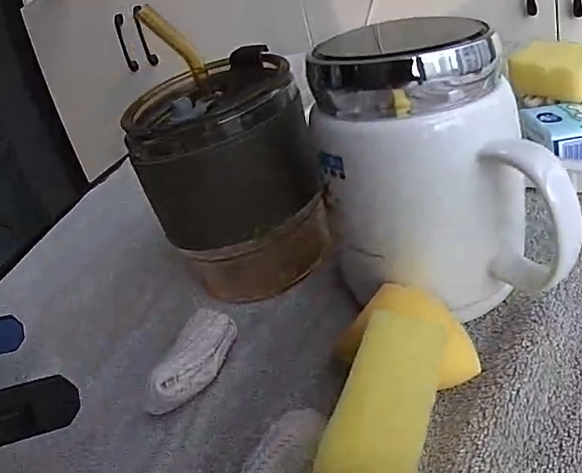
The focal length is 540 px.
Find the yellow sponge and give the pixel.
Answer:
(374, 435)

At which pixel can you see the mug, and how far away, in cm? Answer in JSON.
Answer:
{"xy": [430, 187], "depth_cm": 18.7}

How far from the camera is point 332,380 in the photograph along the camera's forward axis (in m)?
0.216

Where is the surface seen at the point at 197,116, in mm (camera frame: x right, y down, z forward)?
(-42, -52, 226)

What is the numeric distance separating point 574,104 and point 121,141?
3.521 ft

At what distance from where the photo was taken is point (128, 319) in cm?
30.8

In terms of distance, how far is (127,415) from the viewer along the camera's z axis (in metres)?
0.240

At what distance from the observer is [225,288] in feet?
0.923

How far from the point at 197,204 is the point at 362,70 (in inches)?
4.00

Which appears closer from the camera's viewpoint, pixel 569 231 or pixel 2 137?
pixel 569 231

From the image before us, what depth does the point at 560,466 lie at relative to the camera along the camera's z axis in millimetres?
149

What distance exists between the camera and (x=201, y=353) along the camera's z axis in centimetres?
23.4

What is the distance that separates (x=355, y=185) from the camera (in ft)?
0.649

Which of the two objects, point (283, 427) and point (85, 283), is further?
point (85, 283)

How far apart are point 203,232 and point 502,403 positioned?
154mm

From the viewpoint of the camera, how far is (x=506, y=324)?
21.1 centimetres

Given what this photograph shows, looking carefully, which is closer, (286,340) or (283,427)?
(283,427)

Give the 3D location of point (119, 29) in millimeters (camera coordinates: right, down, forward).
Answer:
(-373, -437, 1013)

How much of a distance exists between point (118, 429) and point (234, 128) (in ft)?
0.479
